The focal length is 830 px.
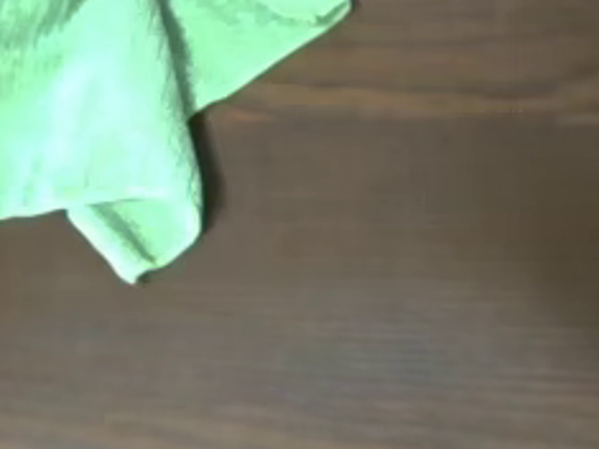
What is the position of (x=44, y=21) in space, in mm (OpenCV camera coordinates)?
(-146, -115, 471)

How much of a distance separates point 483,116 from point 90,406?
243mm

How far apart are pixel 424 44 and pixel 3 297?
25.7 centimetres

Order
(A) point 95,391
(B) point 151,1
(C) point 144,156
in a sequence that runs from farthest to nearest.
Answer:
(B) point 151,1, (C) point 144,156, (A) point 95,391

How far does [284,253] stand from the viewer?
1.338 ft

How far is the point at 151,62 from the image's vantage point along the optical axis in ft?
1.439

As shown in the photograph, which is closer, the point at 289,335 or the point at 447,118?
the point at 289,335

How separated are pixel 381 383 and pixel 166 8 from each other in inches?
9.69

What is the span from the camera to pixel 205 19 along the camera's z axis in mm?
470

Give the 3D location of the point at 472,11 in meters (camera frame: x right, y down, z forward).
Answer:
(0.093, -0.114, 0.459)

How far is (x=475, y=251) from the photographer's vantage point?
40.1 cm

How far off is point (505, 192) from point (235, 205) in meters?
0.134

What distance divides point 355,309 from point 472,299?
5.5cm

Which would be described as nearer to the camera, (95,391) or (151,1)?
(95,391)

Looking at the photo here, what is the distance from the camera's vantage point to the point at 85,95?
1.461ft

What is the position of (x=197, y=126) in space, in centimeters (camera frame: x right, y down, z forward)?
(-5.5, -5.2, 44.4)

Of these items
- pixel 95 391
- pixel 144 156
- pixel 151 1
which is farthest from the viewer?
pixel 151 1

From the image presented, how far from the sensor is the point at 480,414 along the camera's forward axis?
0.368 m

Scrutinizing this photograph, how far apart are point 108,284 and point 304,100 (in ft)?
0.463

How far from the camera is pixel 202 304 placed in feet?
1.313

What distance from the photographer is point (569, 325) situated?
382 mm

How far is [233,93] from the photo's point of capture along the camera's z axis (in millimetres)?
450
